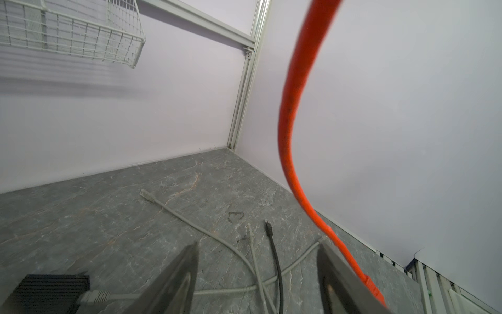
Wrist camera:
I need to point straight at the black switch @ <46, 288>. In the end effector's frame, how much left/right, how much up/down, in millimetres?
Left 259 mm, down 152 mm

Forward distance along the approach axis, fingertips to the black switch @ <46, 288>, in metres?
0.070 m

